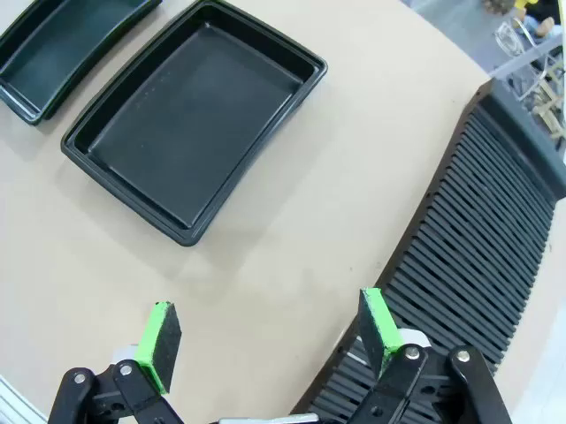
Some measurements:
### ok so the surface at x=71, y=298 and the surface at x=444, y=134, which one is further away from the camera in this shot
surface at x=444, y=134

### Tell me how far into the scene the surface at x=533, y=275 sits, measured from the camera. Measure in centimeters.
28.6

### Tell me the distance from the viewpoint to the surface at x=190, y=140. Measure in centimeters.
24.8

